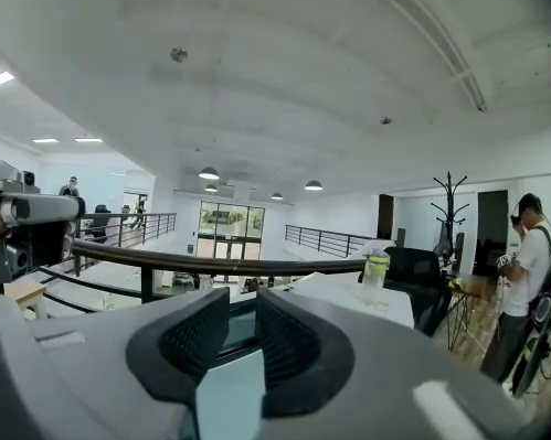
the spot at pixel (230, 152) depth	5.69 m
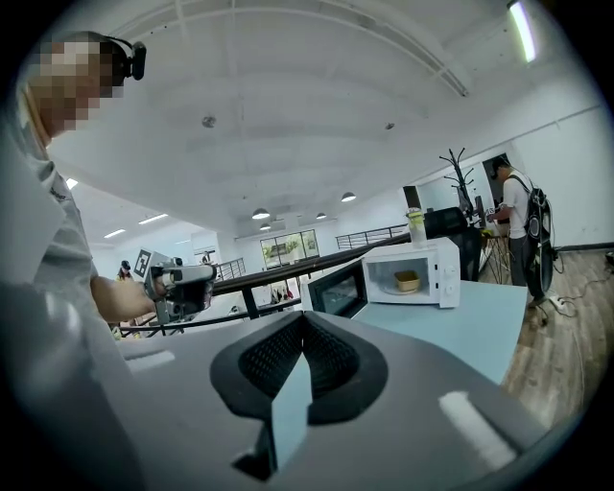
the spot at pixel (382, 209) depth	5.48 m
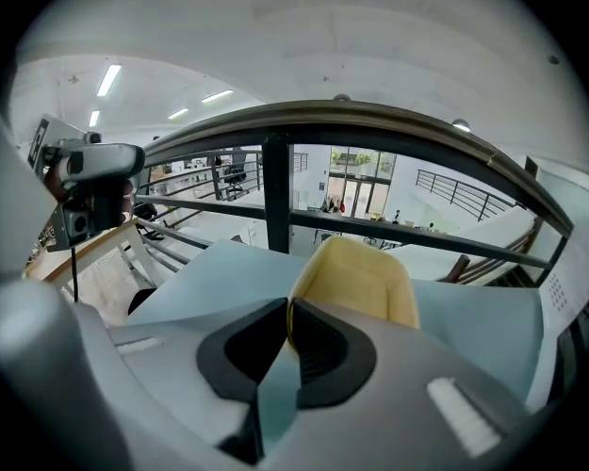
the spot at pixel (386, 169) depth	6.18 m
